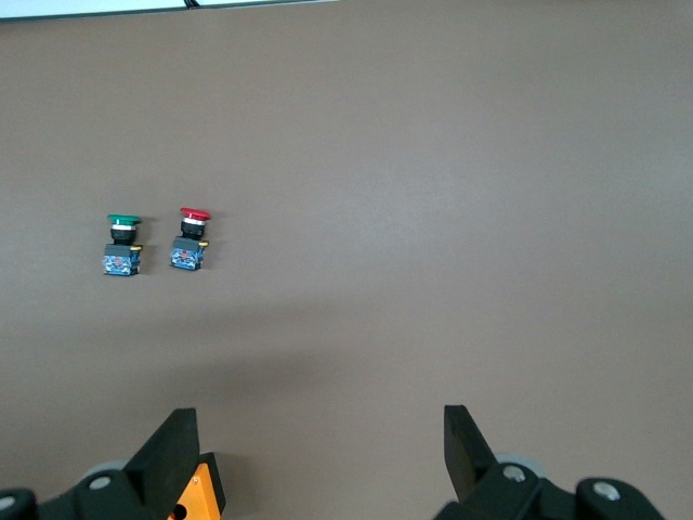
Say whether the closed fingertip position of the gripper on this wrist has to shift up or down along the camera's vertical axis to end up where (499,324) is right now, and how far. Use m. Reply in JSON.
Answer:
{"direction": "down", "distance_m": 0.028}

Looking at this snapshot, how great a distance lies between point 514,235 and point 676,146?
0.26 meters

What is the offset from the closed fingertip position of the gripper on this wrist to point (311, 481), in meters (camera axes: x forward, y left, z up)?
(0.414, 0.042, -0.245)

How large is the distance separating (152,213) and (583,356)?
0.63m

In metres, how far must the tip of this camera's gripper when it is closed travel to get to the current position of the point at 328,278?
0.41

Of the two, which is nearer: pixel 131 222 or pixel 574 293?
pixel 131 222

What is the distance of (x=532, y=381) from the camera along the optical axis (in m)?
0.58

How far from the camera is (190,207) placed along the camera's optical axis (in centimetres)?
56.3

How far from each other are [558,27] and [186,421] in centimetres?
67.0

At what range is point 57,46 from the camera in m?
0.55

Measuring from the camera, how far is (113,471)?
110 millimetres

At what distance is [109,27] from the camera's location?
553 millimetres

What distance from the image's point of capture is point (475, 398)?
58.3 centimetres

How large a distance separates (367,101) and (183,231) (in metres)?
0.30

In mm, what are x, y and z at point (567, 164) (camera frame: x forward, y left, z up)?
(579, -305, 136)

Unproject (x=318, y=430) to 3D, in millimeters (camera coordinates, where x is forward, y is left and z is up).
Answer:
(576, 42, -233)

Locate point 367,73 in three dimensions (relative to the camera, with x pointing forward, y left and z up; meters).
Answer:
(0.566, -0.025, 0.256)

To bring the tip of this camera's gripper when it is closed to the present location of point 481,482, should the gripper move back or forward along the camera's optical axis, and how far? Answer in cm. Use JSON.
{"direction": "back", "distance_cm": 6.0}

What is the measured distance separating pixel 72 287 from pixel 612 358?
753 millimetres

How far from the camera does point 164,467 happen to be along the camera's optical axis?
4.79 inches

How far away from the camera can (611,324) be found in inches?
23.11

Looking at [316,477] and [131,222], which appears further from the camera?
[316,477]

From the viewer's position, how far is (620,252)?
58.5cm

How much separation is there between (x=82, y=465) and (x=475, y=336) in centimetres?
56.6
